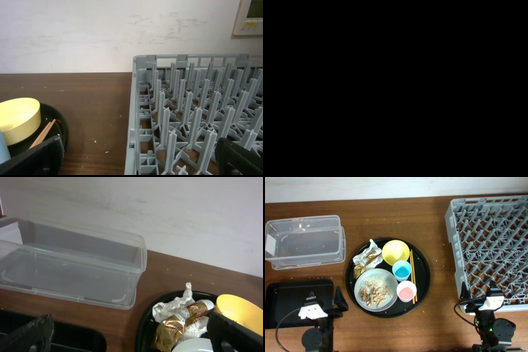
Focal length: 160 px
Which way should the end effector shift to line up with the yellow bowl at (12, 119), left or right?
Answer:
Left
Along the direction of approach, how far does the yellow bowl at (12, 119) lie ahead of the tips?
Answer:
22.7 cm
